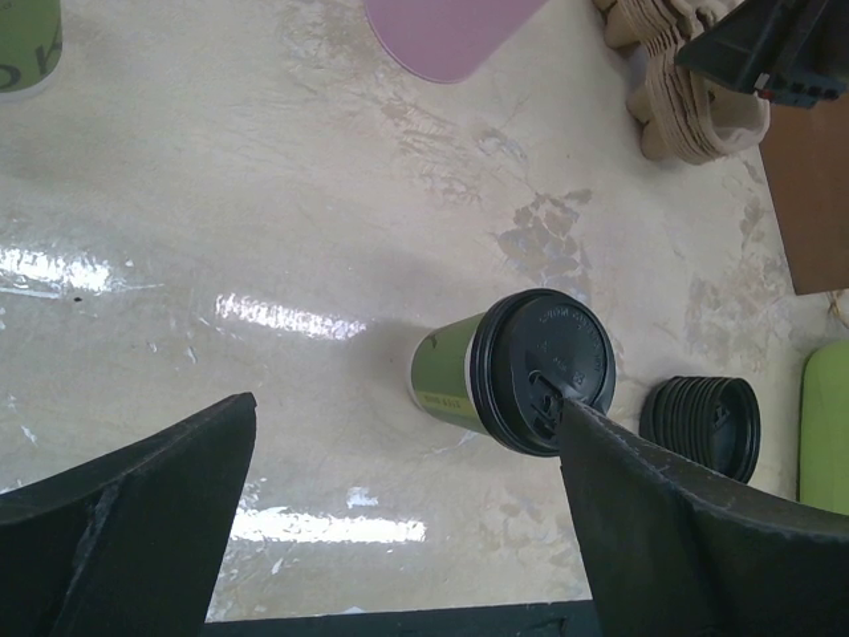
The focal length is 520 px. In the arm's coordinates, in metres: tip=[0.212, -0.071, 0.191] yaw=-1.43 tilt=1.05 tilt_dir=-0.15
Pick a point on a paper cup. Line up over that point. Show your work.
Paper cup: at (27, 47)
Spot straight below the gripper: (278, 401)
Error right in the picture ~ -0.126 m
Error up in the picture ~ 0.156 m
Picture right, in the arm's axes = (cos(yaw), sin(yaw)) = (cos(-1.43), sin(-1.43)) = (0.140, -0.990)
Picture up, in the arm's axes = (-sin(yaw), cos(yaw)) = (0.990, 0.140)
Move = error right * picture right + error up * picture up = -0.126 * (0.140, -0.990) + 0.156 * (0.990, 0.140) = (0.137, 0.147) m
Goal = tip + move = (0.212, -0.071) + (0.137, 0.147) = (0.349, 0.076) m
Distance to move = sqrt(0.137**2 + 0.147**2) = 0.201 m
Lined up already (within 0.02 m)? 0.201 >= 0.02, so no
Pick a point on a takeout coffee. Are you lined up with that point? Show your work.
Takeout coffee: at (445, 380)
Spot straight below the gripper: (278, 401)
Error right in the picture ~ 0.078 m
Error up in the picture ~ 0.012 m
Picture right, in the arm's axes = (cos(yaw), sin(yaw)) = (cos(-1.43), sin(-1.43)) = (0.140, -0.990)
Picture up, in the arm's axes = (-sin(yaw), cos(yaw)) = (0.990, 0.140)
Move = error right * picture right + error up * picture up = 0.078 * (0.140, -0.990) + 0.012 * (0.990, 0.140) = (0.023, -0.076) m
Goal = tip + move = (0.212, -0.071) + (0.023, -0.076) = (0.235, -0.147) m
Distance to move = sqrt(0.023**2 + (-0.076)**2) = 0.079 m
Lined up (within 0.02 m)? 0.079 >= 0.02, so no
